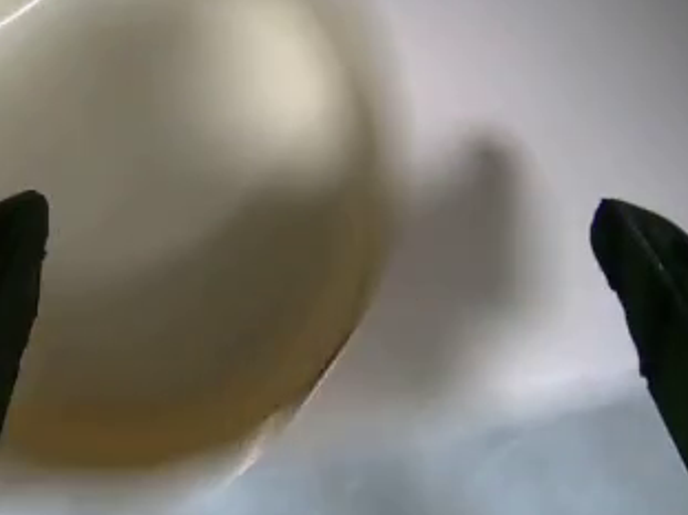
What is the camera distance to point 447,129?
186 millimetres

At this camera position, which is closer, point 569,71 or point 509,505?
point 569,71

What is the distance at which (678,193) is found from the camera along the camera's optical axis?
173 mm

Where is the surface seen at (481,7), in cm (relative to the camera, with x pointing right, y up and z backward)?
(3.4, 6.3, -18.5)

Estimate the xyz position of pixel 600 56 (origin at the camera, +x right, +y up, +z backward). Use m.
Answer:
(0.061, 0.048, -0.179)

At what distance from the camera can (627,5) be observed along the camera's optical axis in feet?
0.587

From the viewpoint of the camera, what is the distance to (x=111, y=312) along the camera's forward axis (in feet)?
0.586

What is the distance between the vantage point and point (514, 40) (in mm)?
183

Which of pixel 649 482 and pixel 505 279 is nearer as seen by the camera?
pixel 505 279

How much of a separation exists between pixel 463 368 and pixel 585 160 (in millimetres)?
59

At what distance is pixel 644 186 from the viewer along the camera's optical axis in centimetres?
17.5

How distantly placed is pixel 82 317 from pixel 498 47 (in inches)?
4.88

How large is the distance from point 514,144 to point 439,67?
0.091 ft

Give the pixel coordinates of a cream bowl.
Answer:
(109, 202)

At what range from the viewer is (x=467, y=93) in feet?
0.606

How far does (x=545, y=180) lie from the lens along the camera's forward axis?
0.591ft

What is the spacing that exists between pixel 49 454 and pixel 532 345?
122 millimetres
